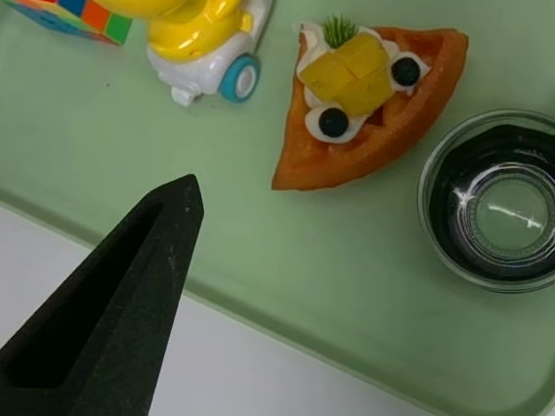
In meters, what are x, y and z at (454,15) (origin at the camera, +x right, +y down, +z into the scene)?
(0.092, -0.100, 0.320)

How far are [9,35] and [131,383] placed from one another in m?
0.381

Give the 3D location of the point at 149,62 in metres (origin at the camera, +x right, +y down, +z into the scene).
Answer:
(-0.071, -0.083, 0.382)

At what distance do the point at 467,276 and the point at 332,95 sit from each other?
99 millimetres

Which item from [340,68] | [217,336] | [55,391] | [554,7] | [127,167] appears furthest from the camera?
[127,167]

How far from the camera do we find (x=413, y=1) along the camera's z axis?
0.329 metres

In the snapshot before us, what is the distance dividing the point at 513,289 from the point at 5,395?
0.686 ft

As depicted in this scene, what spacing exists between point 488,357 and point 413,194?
0.287ft

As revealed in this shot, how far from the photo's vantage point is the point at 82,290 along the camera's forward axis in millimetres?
93

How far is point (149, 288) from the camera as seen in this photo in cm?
9.8

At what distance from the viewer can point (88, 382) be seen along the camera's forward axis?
7.8cm

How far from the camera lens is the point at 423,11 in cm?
32.6

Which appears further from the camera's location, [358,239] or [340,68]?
[358,239]

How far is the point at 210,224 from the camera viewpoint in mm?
352

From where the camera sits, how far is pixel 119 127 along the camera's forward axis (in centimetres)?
38.2

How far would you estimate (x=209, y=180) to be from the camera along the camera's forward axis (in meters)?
0.356

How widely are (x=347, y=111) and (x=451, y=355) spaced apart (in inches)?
4.95

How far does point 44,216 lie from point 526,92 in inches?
10.90

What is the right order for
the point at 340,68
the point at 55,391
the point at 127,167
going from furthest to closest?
the point at 127,167 → the point at 340,68 → the point at 55,391

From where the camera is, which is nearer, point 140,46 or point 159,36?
point 159,36

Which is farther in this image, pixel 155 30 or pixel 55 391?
pixel 155 30

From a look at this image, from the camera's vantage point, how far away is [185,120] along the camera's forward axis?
1.205 feet

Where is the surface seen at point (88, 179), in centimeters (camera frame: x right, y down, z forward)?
(-10.5, -1.6, 38.4)
